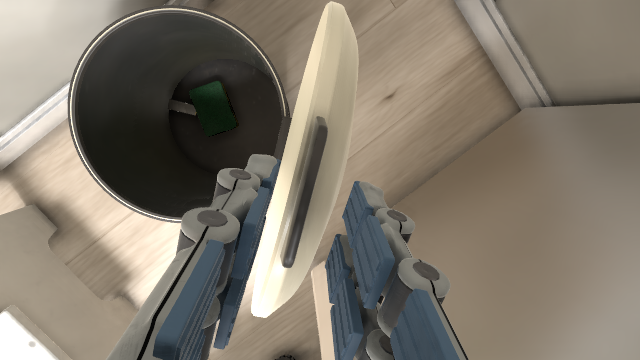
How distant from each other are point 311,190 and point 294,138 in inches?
3.97

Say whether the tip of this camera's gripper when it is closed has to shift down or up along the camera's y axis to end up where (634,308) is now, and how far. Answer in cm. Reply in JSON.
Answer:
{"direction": "down", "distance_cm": 7.8}

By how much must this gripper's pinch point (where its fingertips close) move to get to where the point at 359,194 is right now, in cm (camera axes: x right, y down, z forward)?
(2.3, -1.8, 0.0)

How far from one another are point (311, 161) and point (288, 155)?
0.126m

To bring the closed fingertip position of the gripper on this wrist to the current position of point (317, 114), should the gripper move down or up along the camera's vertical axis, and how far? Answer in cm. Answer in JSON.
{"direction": "up", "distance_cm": 5.7}

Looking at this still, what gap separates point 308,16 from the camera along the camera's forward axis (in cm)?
73.1

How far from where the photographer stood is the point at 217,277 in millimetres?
87

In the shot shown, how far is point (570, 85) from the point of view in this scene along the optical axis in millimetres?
638

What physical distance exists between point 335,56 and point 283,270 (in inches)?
4.73

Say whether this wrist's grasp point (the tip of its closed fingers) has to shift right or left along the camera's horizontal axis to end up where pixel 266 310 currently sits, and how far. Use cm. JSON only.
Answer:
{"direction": "left", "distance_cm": 2.7}

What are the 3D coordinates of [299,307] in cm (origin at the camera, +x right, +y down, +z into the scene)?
(-4.8, 29.8, 83.8)

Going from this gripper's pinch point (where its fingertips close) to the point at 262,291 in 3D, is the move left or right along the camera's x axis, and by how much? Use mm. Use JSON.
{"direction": "left", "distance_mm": 27}

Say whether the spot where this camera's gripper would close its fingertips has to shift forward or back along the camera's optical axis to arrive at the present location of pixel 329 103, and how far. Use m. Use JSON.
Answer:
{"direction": "forward", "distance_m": 0.037}

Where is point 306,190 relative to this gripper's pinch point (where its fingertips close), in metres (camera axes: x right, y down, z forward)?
(0.001, -0.019, 0.013)

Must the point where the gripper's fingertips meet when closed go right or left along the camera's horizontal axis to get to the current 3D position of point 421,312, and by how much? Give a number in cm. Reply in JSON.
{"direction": "right", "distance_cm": 3.1}

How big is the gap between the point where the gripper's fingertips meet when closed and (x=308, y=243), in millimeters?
54

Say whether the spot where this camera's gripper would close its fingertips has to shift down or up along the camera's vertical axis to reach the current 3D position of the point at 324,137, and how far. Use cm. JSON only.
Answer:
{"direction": "up", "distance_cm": 4.3}

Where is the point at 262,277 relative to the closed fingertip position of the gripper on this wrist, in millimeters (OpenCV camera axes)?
(-30, 39, 85)

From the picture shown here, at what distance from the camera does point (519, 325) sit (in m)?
0.337

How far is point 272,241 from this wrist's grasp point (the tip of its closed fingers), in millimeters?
77
